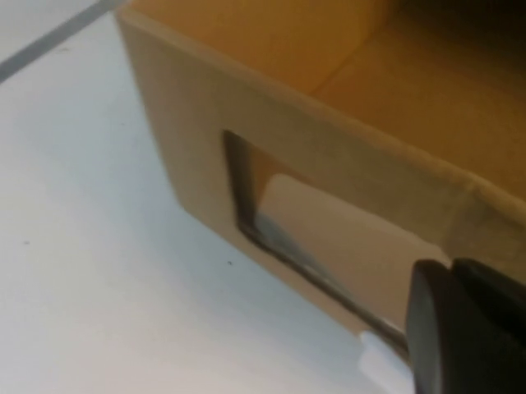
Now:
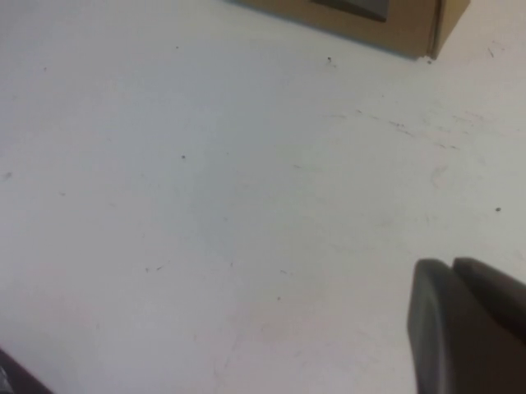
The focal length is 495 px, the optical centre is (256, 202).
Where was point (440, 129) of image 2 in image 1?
out of view
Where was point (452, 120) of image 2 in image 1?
out of view
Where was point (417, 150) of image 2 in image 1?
out of view
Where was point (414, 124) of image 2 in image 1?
out of view
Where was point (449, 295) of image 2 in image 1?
on the gripper
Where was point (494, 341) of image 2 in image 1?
on the gripper
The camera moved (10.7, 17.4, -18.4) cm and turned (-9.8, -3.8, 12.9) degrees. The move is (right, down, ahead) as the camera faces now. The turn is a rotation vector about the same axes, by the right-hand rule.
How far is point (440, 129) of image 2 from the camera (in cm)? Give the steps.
Same point in image 1: out of view, so can't triangulate
Estimated depth: about 44.3 cm
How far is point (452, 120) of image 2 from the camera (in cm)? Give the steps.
Same point in image 1: out of view, so can't triangulate
Estimated depth: about 44.6 cm
